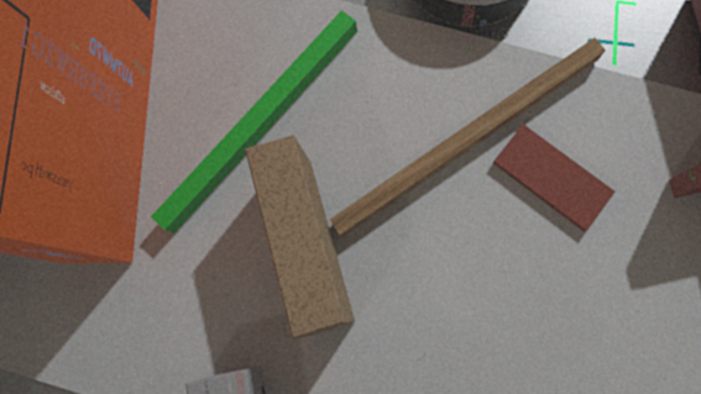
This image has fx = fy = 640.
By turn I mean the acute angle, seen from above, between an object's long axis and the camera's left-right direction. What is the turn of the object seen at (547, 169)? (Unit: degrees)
About 40°.

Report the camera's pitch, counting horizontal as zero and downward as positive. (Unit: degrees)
About 78°.

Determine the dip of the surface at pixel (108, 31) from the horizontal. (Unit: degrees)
About 90°.

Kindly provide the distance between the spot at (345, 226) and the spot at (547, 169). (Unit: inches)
About 4.4 inches.

